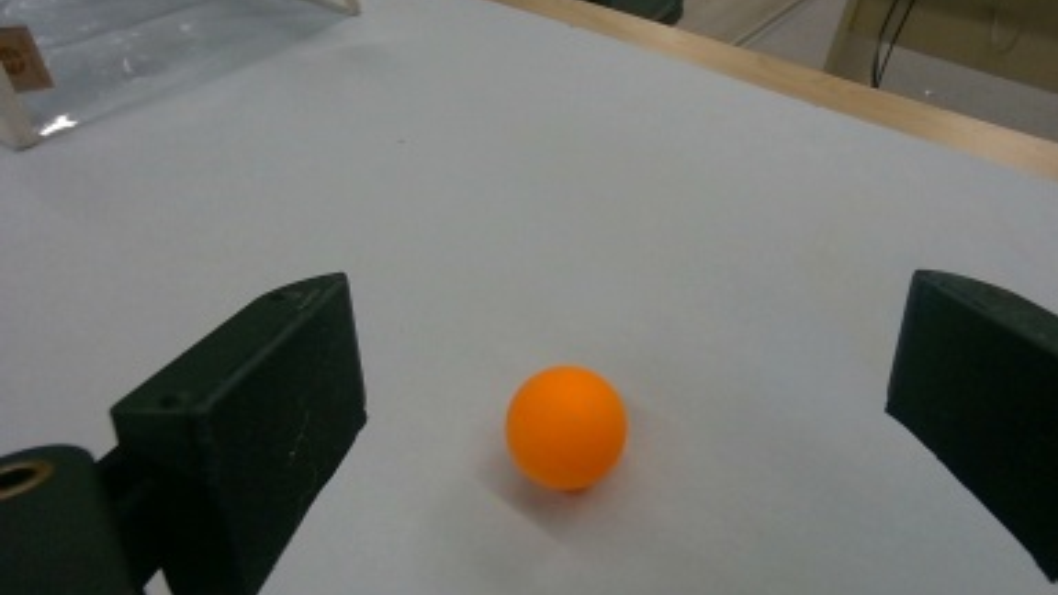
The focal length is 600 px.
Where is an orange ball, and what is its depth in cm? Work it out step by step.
Location: (563, 431)
Opposite edges: (566, 367), (566, 491)
Size in pixels = 491 − 367 = 124 px
True size ≈ 3.9 cm
Depth = focal length × true size / size in pixels = 600 × 3.9 / 124 = 18.9 cm
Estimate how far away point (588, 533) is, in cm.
19.2
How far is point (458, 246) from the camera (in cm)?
28.6
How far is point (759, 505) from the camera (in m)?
0.201
